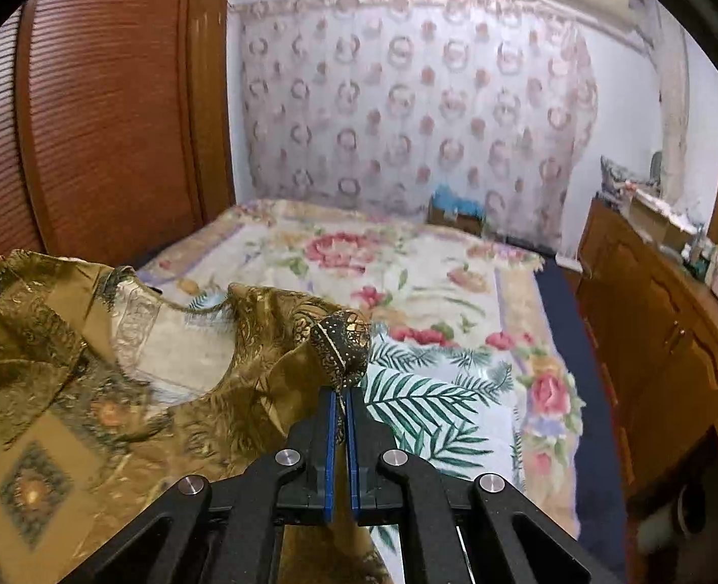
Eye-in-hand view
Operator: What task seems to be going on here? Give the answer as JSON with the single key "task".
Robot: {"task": "picking up or handling a garment with a gripper"}
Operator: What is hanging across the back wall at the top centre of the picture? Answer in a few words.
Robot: A patterned curtain
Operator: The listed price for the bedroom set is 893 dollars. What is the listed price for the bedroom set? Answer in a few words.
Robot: 893 dollars
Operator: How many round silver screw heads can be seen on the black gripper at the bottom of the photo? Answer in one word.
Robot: Four
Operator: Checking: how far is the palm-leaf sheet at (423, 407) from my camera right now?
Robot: 0.25 m
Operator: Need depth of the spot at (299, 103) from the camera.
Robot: 1.73 m
